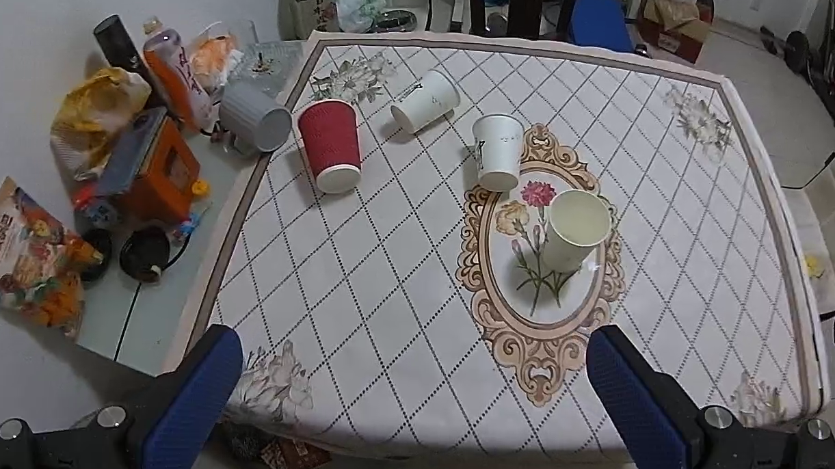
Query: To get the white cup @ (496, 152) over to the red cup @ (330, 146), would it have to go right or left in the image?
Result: Left
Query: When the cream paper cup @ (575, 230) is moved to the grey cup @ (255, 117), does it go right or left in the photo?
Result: Left
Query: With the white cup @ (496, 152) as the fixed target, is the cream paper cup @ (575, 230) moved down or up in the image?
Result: Up
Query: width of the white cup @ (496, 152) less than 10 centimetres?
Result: Yep
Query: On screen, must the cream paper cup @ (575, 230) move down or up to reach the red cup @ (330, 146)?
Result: Up
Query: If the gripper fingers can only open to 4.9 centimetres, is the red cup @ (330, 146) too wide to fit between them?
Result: Yep
